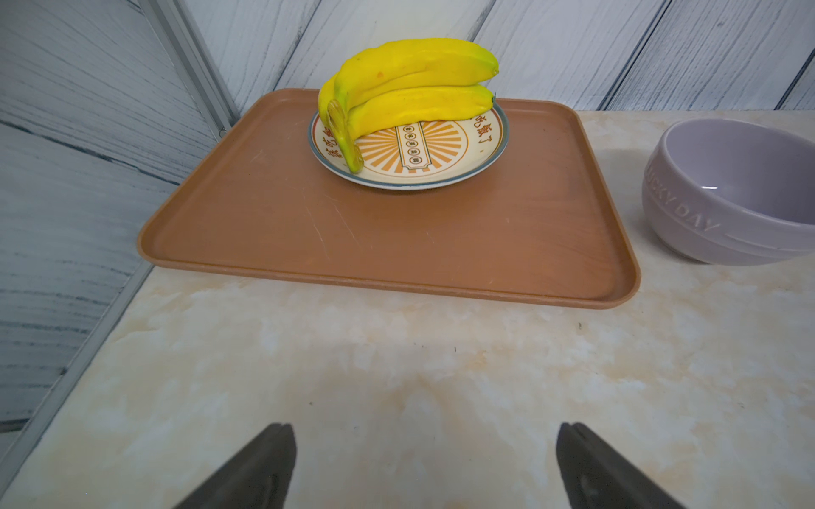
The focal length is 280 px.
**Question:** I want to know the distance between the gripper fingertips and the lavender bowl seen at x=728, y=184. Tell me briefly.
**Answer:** 29.8 cm.

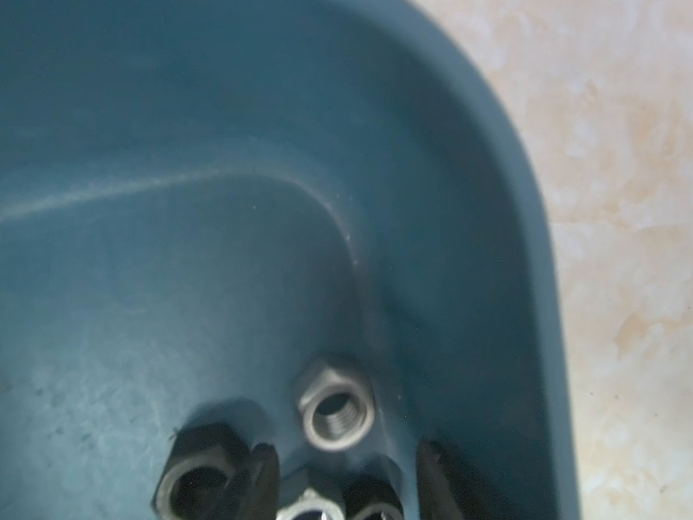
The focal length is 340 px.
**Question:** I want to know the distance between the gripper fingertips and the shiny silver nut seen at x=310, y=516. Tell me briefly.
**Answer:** 3.8 cm.

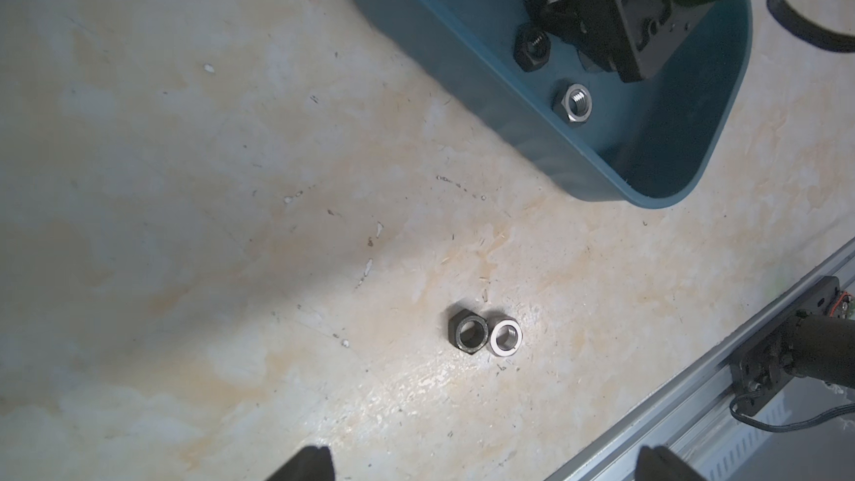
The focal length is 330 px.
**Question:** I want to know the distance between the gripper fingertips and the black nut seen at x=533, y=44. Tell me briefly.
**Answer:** 21.9 cm.

